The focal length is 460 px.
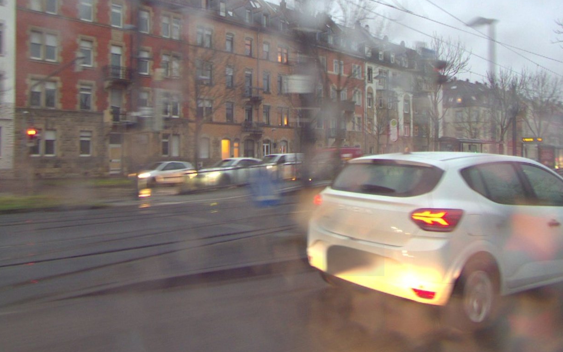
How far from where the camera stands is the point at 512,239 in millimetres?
4466

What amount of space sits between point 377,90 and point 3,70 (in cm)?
5003

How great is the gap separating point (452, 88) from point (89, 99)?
27.6 metres

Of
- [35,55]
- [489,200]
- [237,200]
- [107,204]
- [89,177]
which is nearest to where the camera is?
[489,200]

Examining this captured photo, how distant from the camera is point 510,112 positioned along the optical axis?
42.2 meters

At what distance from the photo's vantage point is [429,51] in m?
9.29

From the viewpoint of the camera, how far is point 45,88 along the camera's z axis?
114ft

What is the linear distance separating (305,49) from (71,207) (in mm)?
8595

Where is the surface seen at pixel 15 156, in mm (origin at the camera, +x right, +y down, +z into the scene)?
(-19112, -1274, 30845)

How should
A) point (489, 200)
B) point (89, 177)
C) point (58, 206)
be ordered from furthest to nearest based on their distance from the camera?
point (89, 177) → point (58, 206) → point (489, 200)

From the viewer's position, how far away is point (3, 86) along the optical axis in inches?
1185

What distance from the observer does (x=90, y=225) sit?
9.19m

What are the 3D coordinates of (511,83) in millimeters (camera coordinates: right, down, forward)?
(19084, -7543, 40026)

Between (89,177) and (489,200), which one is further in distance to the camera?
(89,177)

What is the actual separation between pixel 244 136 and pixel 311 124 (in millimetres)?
1016

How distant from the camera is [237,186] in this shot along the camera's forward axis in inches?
268

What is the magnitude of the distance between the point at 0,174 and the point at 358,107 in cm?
4649

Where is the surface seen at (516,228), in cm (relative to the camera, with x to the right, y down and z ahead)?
(219, 46, 459)

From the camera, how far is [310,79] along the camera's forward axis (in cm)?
682

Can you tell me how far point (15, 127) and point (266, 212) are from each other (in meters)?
30.9

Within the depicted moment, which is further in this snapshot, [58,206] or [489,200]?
[58,206]

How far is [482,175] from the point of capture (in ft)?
14.7
